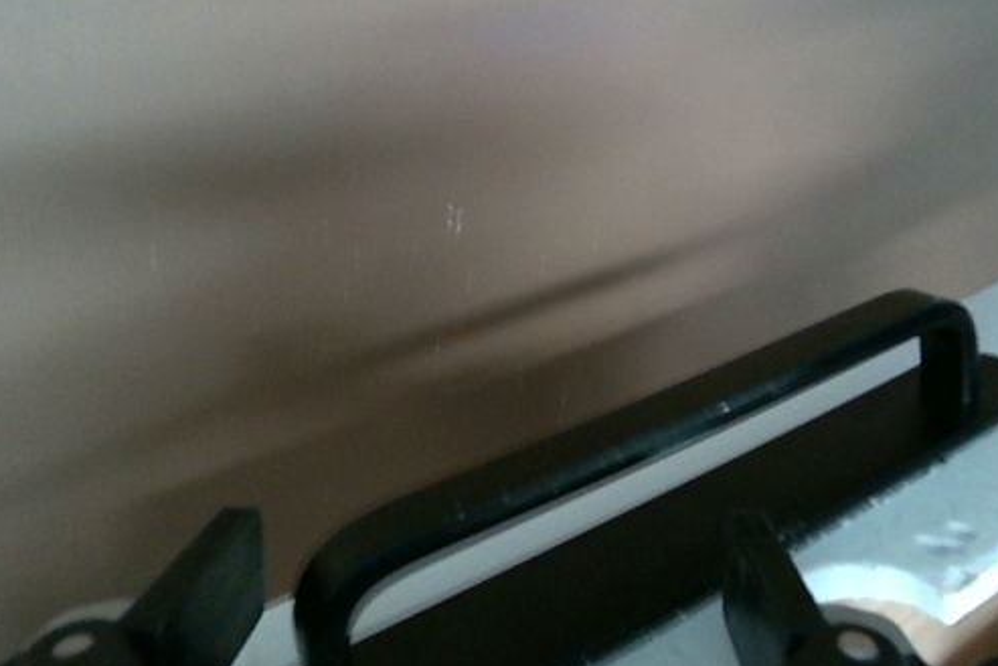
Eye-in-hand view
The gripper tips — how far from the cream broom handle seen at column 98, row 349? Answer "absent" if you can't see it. absent
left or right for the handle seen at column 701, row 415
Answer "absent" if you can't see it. right
